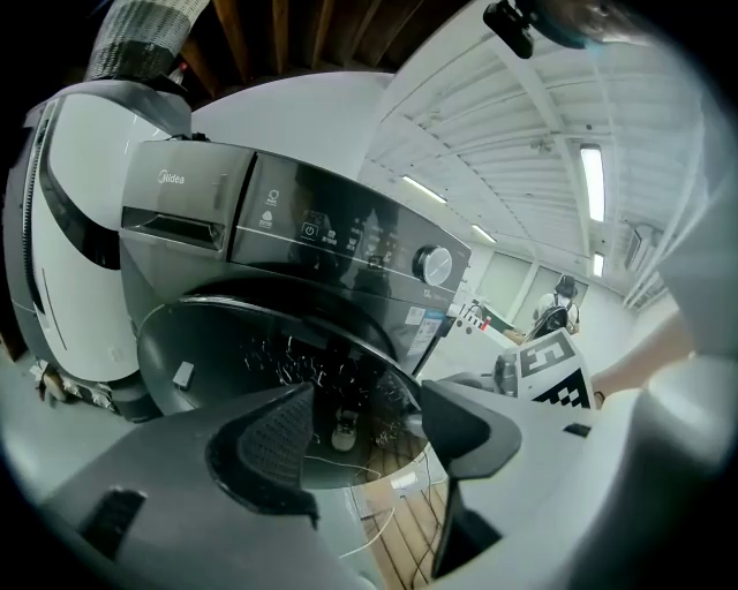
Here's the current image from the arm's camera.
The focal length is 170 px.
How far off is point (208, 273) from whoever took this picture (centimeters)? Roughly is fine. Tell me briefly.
Relative to the camera, point (208, 273) sits at a depth of 17 centimeters.
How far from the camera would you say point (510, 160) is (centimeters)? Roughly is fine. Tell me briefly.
In camera coordinates, point (510, 160) has a depth of 163 centimeters.
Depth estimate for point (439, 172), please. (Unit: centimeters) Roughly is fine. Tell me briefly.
The depth of point (439, 172) is 283 centimeters.
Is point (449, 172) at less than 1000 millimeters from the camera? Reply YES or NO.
NO.
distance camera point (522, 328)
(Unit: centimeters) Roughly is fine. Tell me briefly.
Point (522, 328) is at a depth of 429 centimeters.
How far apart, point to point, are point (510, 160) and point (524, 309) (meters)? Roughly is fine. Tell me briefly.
The Euclidean distance from point (510, 160) to point (524, 309) measures 4.59 meters.
